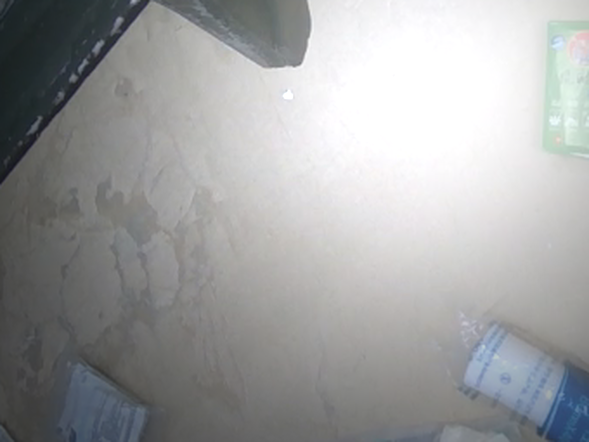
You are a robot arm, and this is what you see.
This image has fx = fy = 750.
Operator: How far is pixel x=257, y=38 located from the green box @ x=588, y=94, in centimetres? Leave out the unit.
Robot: 20.1
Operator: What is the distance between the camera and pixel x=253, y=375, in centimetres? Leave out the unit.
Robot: 42.6
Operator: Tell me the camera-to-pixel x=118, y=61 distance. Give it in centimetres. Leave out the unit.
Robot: 44.7
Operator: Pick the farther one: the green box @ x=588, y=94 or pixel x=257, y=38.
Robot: green box @ x=588, y=94
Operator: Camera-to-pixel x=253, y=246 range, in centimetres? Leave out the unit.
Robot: 41.4
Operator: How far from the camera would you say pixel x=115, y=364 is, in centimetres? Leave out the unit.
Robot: 48.1
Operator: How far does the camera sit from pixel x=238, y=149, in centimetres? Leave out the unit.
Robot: 41.1
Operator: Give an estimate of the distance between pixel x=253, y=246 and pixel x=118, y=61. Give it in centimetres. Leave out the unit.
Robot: 13.4
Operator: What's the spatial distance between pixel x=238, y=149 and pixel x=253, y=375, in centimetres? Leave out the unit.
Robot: 12.3
